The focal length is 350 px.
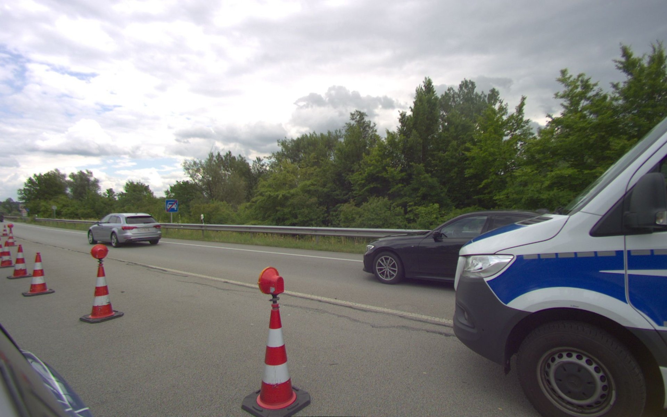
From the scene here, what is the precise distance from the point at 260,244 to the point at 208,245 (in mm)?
2587

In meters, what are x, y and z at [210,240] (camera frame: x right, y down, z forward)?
(-6.01, 1.65, 17.63)

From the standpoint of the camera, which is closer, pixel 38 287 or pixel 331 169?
pixel 38 287

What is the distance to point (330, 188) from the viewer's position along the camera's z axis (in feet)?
69.7

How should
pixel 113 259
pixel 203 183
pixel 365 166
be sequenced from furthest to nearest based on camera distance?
pixel 203 183 → pixel 365 166 → pixel 113 259

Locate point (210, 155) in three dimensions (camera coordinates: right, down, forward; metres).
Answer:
(-17.68, -7.58, 52.02)

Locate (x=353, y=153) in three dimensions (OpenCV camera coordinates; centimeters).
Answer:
(153, -319, 2126)

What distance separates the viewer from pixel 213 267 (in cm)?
933

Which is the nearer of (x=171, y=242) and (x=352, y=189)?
(x=171, y=242)

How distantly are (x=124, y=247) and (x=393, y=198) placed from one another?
13.3 metres

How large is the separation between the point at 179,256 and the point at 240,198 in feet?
144

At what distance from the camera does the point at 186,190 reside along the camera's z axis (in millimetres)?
50346

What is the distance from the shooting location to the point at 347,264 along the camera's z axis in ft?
31.0

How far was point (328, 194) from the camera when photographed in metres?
21.1

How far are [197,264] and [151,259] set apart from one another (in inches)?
83.2

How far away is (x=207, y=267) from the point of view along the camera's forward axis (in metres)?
9.40

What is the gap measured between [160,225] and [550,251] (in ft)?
49.6

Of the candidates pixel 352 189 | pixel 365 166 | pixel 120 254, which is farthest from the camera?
pixel 352 189

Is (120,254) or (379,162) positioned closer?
(120,254)

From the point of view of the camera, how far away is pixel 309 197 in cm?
2070

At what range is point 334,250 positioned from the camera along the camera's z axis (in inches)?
477

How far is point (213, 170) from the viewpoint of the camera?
50927 millimetres

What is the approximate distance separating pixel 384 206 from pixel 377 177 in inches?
127
